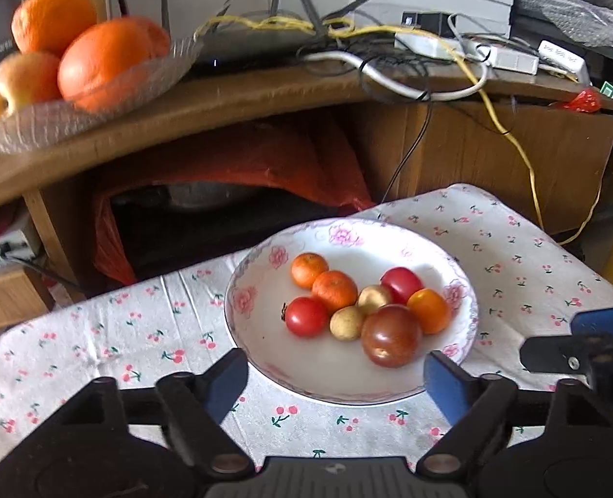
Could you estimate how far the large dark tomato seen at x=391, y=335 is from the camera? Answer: Its depth is about 21.2 cm.
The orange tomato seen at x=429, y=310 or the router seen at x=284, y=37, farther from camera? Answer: The router lies farther out.
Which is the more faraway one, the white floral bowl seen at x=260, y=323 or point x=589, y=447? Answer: The white floral bowl seen at x=260, y=323 is more distant.
